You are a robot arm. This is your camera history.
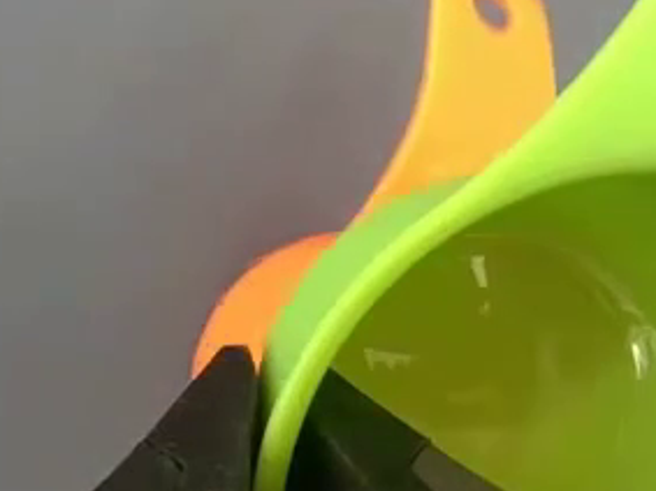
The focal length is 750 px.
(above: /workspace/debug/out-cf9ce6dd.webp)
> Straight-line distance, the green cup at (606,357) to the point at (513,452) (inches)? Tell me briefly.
Best guess: 0.8 inches.
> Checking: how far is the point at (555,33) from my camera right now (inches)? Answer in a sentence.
It's about 9.1 inches away.
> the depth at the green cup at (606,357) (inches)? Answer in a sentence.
I'd say 5.1 inches.
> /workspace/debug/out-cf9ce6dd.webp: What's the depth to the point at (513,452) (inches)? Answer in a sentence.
It's 5.0 inches away.
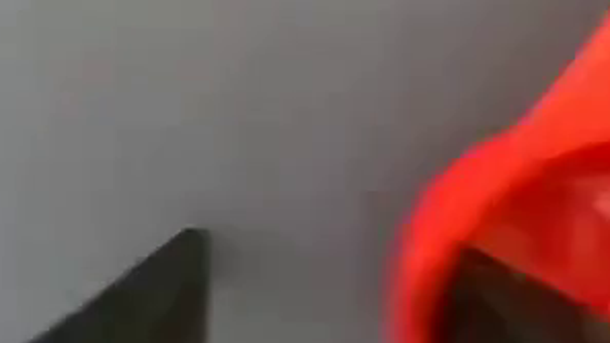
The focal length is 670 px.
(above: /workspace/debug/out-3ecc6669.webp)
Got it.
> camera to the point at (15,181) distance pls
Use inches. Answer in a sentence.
I'd estimate 4.0 inches.
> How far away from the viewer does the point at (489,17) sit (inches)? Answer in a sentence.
I'd estimate 4.7 inches.
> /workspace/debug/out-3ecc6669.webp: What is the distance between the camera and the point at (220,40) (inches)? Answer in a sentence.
The camera is 4.2 inches from the point at (220,40).
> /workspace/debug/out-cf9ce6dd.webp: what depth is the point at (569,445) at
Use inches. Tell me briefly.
Looks like 5.1 inches.
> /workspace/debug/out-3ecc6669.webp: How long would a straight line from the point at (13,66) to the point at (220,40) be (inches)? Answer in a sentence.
They're about 1.3 inches apart.
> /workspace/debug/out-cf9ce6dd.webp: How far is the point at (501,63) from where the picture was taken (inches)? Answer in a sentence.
I'd estimate 7.8 inches.
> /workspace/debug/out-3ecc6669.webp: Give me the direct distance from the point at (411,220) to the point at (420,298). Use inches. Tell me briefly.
roughly 1.0 inches
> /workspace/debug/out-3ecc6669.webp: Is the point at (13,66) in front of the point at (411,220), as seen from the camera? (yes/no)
Yes.
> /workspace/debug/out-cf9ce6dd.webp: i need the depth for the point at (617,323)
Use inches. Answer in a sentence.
I'd say 5.1 inches.
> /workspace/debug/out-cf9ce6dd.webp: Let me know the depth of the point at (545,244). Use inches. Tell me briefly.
Estimated at 5.0 inches.
